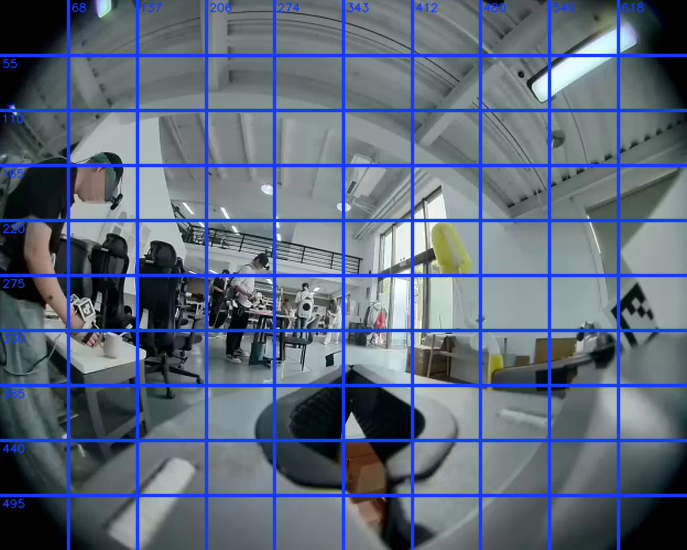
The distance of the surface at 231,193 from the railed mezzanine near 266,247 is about 3.11 meters.
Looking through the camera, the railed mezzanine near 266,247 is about 6.17 meters away.
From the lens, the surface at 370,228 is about 6.36 meters away.
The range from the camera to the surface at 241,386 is 1.30 meters.
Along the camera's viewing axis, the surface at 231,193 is 6.09 meters out.
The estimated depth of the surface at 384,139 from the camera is 1.20 meters.
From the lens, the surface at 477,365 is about 1.86 meters away.
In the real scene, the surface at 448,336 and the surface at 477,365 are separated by 0.65 meters, point to point.
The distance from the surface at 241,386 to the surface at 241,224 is 8.37 meters.
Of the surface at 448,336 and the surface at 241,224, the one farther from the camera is the surface at 241,224.
